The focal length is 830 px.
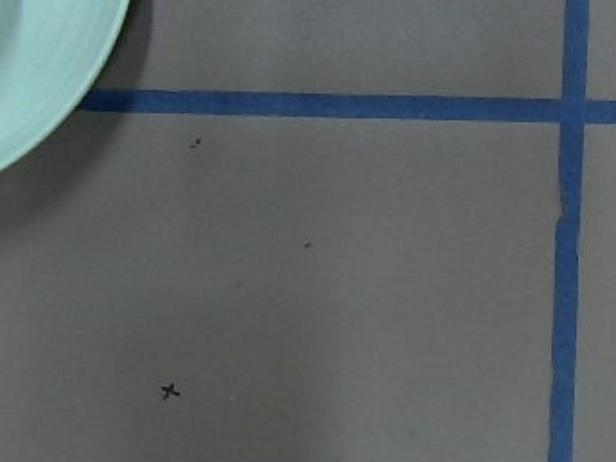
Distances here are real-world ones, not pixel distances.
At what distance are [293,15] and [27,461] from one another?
22.3 cm

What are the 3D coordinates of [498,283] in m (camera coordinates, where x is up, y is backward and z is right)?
(-0.022, -0.346, 0.080)

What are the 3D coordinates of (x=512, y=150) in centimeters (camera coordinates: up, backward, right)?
(3.4, -35.0, 8.7)

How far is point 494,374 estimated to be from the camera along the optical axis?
344 millimetres

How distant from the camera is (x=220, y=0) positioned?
0.36 meters

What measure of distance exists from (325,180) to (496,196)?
0.07 m

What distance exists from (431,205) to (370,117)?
4.6cm

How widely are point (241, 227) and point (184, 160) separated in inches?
1.49

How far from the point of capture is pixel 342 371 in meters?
0.35

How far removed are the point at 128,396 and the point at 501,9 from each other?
0.23m

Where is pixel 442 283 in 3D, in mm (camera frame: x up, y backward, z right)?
(-22, -348, 57)

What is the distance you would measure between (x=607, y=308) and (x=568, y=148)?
69 mm

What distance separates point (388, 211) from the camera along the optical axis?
35.2cm

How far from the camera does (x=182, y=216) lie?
360mm

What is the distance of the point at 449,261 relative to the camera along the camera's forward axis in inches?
13.73

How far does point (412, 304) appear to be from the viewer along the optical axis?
0.35 meters

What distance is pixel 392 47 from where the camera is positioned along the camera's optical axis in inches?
14.03

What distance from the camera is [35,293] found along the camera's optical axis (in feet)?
1.19
